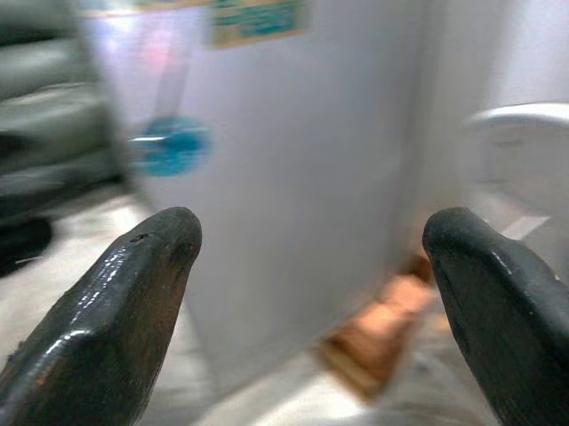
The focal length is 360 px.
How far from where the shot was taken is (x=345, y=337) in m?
0.843

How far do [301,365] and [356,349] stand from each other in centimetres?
18.6

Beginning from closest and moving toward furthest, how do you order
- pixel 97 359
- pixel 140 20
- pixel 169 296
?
pixel 97 359 → pixel 169 296 → pixel 140 20

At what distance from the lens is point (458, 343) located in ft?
0.293

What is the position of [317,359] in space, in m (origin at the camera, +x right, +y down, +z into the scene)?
(0.090, 0.387, 0.924)

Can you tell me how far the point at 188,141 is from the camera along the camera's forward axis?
390 millimetres

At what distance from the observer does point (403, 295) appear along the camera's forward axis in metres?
0.862

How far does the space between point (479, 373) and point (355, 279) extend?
30.55 inches

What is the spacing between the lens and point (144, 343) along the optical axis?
7.0 cm

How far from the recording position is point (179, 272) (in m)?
0.087

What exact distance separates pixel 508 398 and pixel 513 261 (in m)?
0.026

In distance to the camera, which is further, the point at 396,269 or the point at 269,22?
the point at 396,269

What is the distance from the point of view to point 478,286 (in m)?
0.076

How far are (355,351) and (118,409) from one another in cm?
84.4

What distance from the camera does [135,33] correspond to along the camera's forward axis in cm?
31.4

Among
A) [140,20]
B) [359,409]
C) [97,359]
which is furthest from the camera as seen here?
[359,409]

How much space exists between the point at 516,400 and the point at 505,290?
2.0 centimetres

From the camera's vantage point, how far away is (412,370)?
2.939 ft

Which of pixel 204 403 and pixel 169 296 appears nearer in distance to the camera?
pixel 169 296

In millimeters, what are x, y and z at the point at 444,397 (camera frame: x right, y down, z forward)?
(389, 451, 858)

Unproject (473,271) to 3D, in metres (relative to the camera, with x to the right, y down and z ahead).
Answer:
(0.040, 0.013, 0.076)

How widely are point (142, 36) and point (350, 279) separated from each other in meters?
0.654

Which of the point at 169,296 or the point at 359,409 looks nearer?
the point at 169,296
